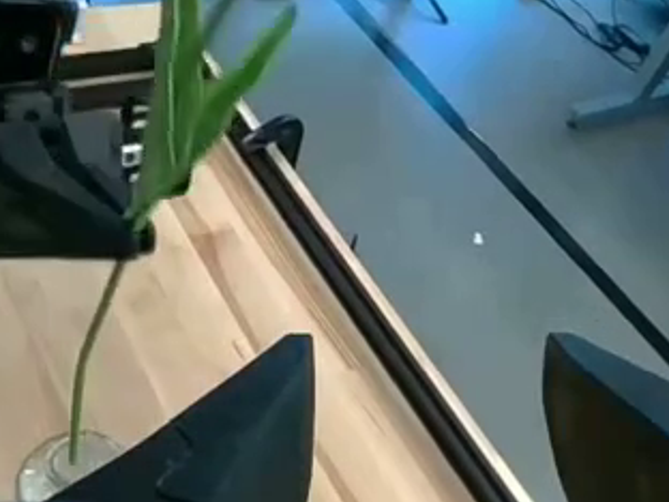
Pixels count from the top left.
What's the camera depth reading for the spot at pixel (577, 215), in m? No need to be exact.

2.3

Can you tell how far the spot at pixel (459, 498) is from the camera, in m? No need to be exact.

0.5

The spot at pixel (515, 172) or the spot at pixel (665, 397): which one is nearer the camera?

spot at pixel (665, 397)

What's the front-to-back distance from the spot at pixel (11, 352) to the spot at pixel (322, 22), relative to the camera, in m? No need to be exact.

2.2

